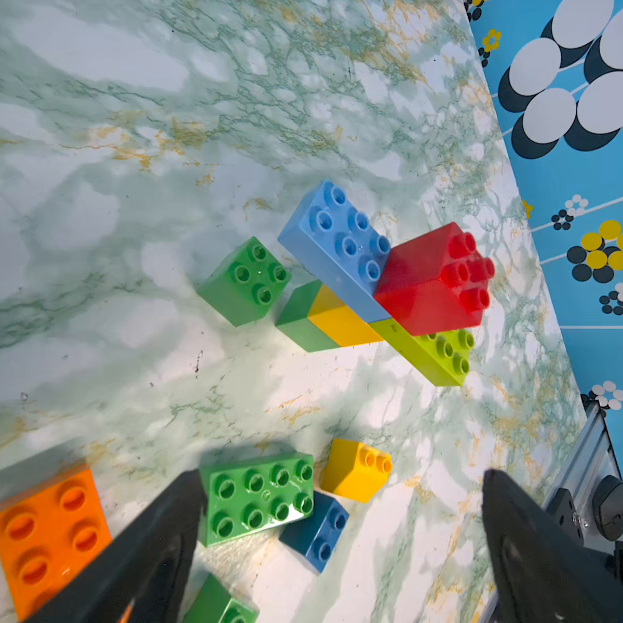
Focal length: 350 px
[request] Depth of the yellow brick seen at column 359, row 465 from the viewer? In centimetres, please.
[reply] 22.4
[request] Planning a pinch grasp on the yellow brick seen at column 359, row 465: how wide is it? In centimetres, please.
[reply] 4.1
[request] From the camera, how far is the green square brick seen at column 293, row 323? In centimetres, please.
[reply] 22.3
